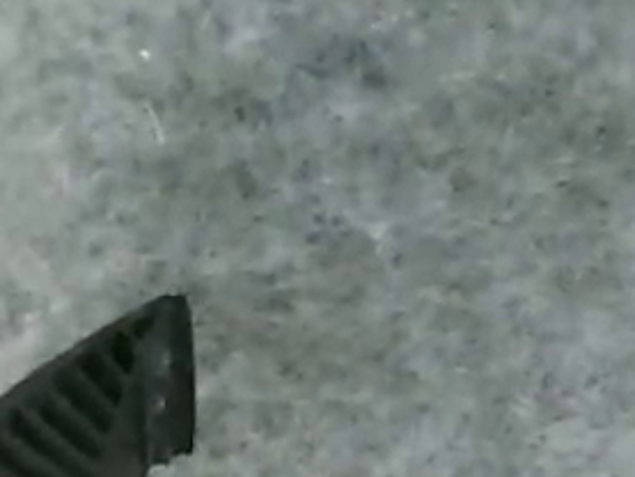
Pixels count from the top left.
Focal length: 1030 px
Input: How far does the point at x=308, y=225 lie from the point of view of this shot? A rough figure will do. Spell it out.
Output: twelve centimetres
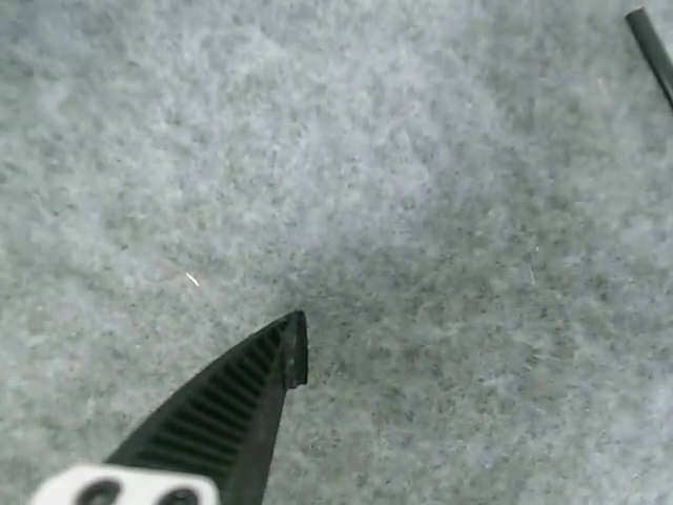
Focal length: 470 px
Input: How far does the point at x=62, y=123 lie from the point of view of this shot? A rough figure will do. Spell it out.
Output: eleven centimetres
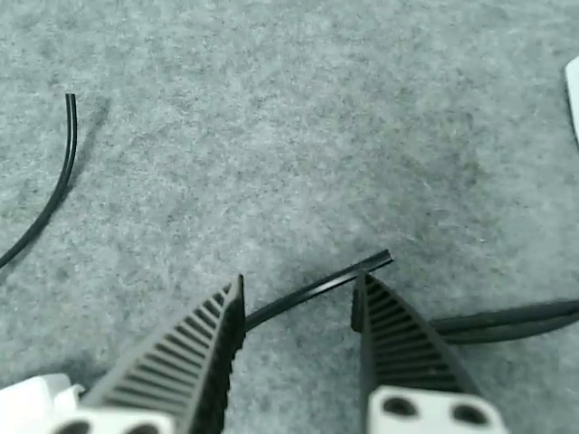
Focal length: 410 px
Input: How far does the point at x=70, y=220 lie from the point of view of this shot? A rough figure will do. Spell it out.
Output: eighteen centimetres
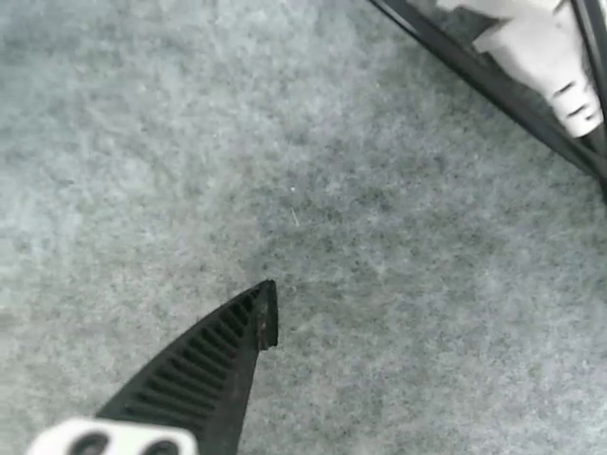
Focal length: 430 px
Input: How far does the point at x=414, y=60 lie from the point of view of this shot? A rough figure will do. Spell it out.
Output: twelve centimetres
